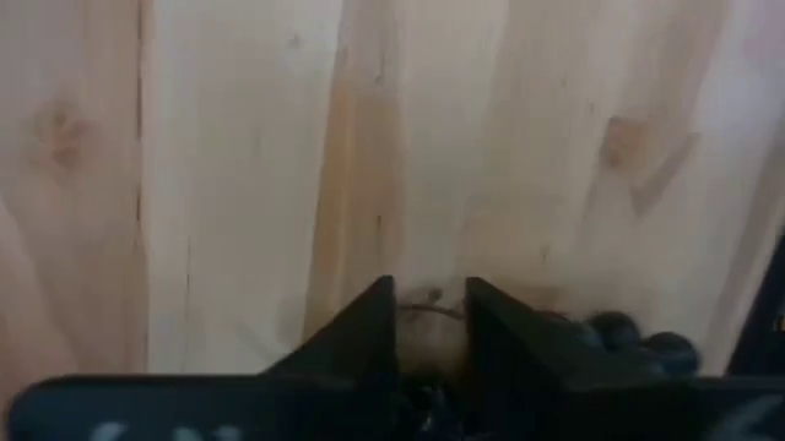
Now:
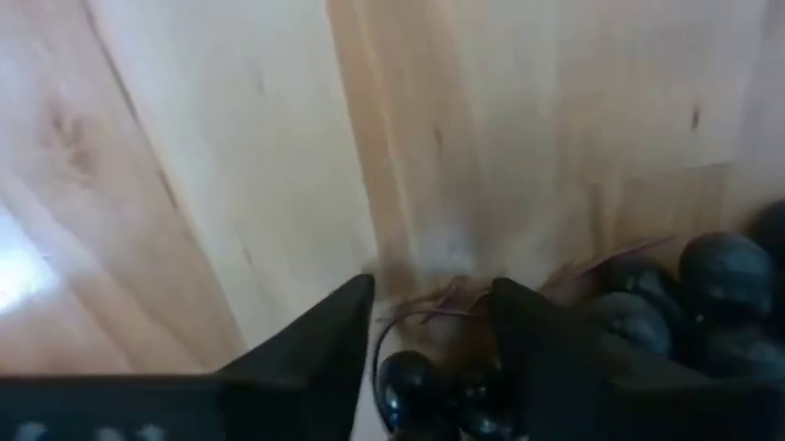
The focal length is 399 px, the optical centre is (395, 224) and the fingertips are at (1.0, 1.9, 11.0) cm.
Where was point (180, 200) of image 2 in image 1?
[143, 216]
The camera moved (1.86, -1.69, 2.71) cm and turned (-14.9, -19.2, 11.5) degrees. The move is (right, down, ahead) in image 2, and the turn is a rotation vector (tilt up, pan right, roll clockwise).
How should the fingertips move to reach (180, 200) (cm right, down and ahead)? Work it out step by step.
Same point in image 1: (143, 216)
Lens distortion: small
Without the rotation = (143, 216) rotated by (14.9, 19.2, -11.5) degrees = (292, 151)
Parallax in x = 292 - 180 = 112 px
Pixels from centre = 292 - 395 = -103 px
Depth = (focal length · move right - pixels from centre · move ahead) / parallax = (399 · 1.86 - (-103) · 2.71) / 112 = (742.14 - (-279.13)) / 112 = 1021.27 / 112 = 9.1 cm
Right of the camera = (x - centre x) · depth / focal length = (180 - 395) · 9.1 / 399 = -4.9 cm
Down from the camera = (y - centre y) · depth / focal length = (200 - 224) · 9.1 / 399 = -0.5 cm
From the fingertips = (right, down, depth) - fingertips = (-4.9, -0.5, 9.1) - (1.0, 1.9, 11.0) = (-5.9, -2.4, -1.9) cm
Between the fingers? no
